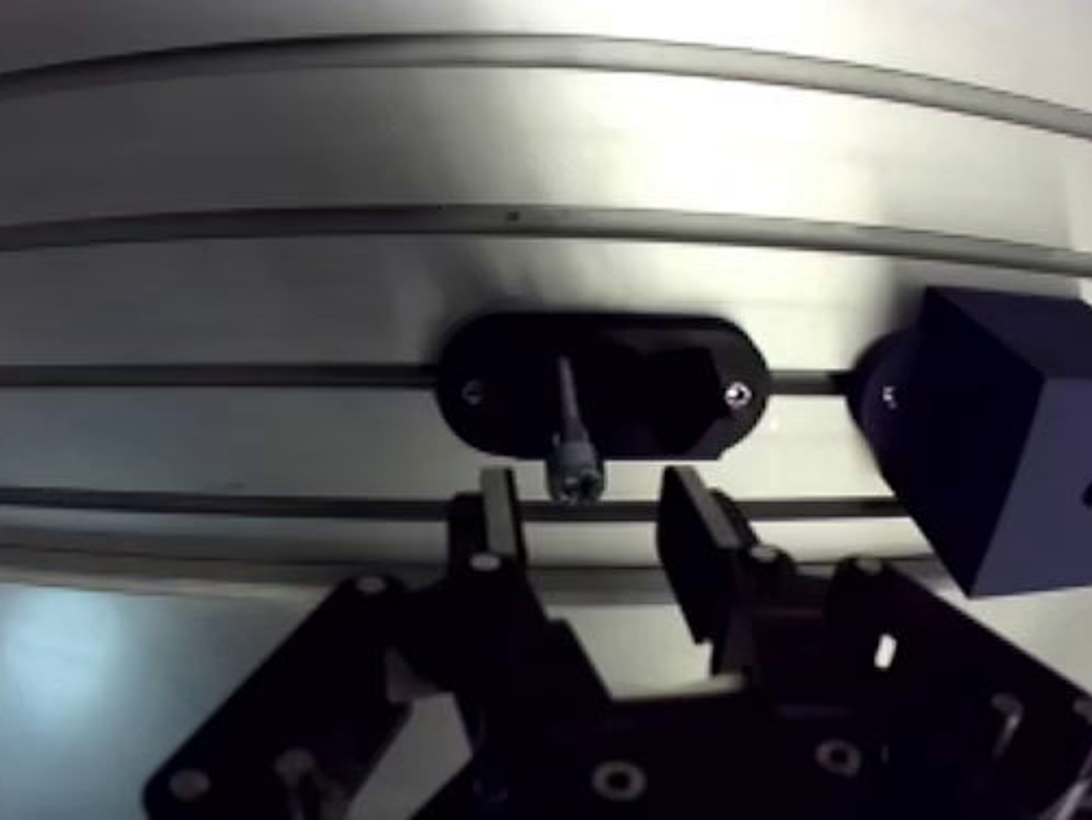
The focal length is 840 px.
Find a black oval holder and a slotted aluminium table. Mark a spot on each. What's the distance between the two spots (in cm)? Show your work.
Black oval holder: pixel (678, 389), depth ~ 24.2 cm
Slotted aluminium table: pixel (177, 284), depth ~ 24.8 cm
Difference in the image plane ~ 15.5 cm
Depth difference = 24.8 - 24.2 = 0.6 cm
Total distance = sqrt(difference in the image plane**2 + depth difference**2) = sqrt(15.5**2 + 0.6**2) = 15.5 cm
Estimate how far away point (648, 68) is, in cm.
21.9
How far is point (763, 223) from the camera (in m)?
0.24
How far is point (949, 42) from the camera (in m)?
0.20
